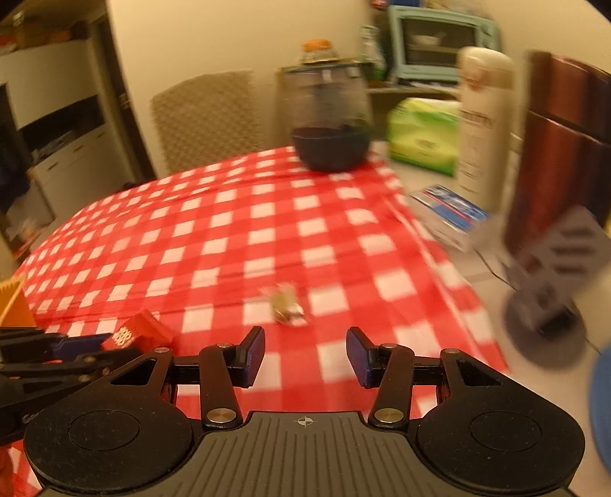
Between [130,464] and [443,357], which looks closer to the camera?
[130,464]

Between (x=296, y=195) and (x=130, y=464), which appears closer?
(x=130, y=464)

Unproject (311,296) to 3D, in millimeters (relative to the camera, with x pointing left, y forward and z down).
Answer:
(-6, 232, 26)

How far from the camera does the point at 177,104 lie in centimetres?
91.6

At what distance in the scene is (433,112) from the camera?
0.348 meters

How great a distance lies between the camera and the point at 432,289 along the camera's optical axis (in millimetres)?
211

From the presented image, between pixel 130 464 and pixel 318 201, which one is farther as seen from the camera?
pixel 318 201

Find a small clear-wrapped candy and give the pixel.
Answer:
(286, 304)

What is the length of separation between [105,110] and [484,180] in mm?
3401

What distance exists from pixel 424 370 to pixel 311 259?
18.8 cm

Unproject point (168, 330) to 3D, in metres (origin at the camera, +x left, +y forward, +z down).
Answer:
(0.110, 0.208, 0.054)

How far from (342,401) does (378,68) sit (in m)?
1.137

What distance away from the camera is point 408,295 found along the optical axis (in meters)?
0.213

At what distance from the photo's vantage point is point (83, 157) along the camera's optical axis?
1.945m

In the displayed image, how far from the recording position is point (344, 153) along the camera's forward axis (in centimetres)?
38.3

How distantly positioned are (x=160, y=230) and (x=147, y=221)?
5.2cm

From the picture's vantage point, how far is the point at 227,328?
8.64 inches

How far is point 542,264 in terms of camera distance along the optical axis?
14.7cm
